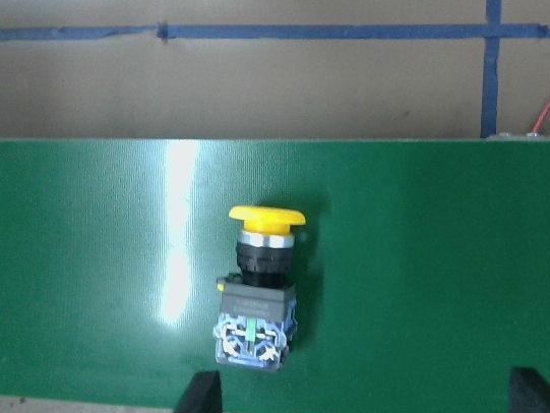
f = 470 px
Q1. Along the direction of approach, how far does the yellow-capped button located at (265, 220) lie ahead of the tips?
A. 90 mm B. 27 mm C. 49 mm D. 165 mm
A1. A

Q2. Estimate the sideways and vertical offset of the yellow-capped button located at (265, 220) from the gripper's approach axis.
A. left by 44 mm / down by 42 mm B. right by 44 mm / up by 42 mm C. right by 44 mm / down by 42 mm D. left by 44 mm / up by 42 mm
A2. D

